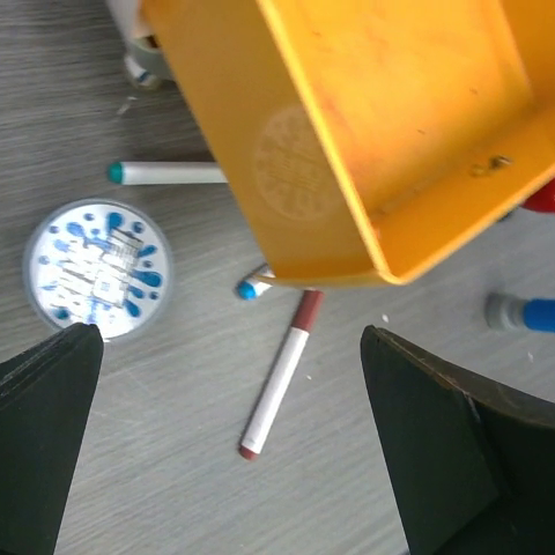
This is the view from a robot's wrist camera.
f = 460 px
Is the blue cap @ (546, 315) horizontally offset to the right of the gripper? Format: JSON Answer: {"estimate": true}
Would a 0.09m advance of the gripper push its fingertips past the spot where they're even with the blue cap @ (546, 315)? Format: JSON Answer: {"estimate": false}
